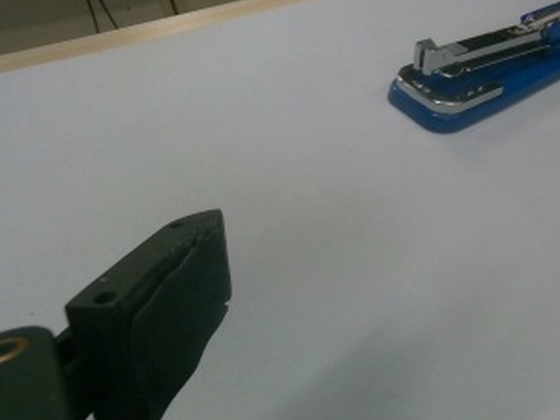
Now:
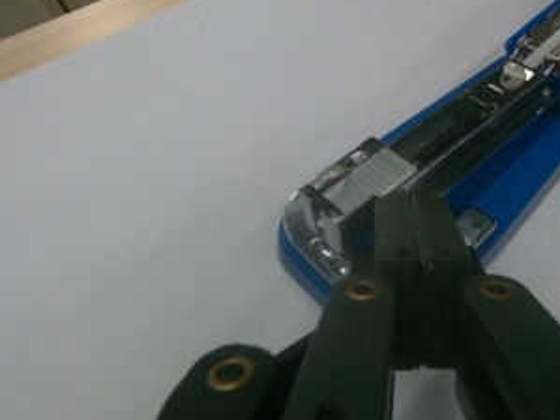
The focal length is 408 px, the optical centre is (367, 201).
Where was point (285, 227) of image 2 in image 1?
[398, 78]
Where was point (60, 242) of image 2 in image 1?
[271, 81]
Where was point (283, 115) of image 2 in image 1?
[390, 48]
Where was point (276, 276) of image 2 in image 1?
[386, 105]
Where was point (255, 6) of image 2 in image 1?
out of view
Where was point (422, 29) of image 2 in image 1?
[475, 22]
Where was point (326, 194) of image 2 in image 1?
[426, 50]
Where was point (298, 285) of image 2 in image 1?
[398, 109]
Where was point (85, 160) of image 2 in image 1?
[278, 53]
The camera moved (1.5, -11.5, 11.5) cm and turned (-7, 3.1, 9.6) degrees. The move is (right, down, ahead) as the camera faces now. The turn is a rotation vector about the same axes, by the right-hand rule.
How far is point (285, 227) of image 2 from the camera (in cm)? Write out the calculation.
Same point in image 1: (398, 78)
Lens distortion: small
Corrected for the turn = (398, 78) rotated by (7, -3.1, -9.6) degrees = (351, 20)
Parallax in y = 20 - 227 = -207 px
Pixels from centre = 20 - 201 = -181 px
Depth = (focal length × move down - pixels from centre × move ahead) / parallax = (408 × (-11.5) - (-181) × 11.5) / (-207) = (-4692 - (-2081.5)) / (-207) = -2610.5 / (-207) = 12.6 cm
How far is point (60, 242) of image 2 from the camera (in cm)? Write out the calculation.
Same point in image 1: (271, 81)
Lens distortion: small
Corrected for the turn = (271, 81) rotated by (7, -3.1, -9.6) degrees = (219, 43)
Parallax in y = 43 - 242 = -199 px
Pixels from centre = 43 - 201 = -158 px
Depth = (focal length × move down - pixels from centre × move ahead) / parallax = (408 × (-11.5) - (-158) × 11.5) / (-199) = (-4692 - (-1817)) / (-199) = -2875 / (-199) = 14.4 cm
